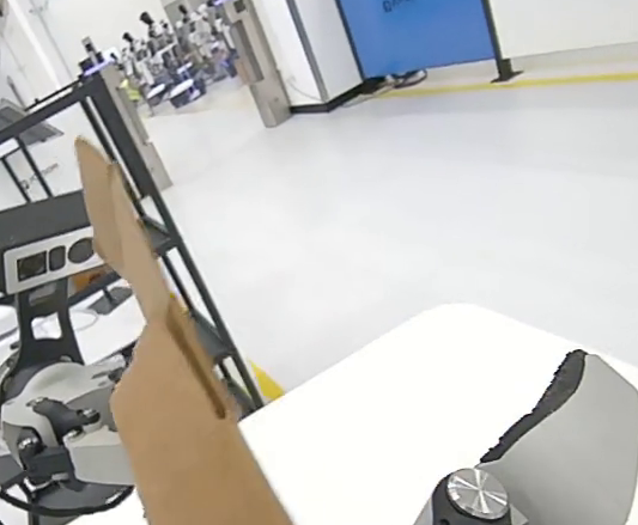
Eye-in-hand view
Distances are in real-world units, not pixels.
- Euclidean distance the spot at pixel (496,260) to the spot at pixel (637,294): 0.50 m
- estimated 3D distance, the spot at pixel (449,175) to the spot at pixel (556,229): 0.83 m
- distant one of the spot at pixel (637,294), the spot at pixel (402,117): the spot at pixel (402,117)
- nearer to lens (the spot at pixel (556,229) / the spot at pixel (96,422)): the spot at pixel (96,422)
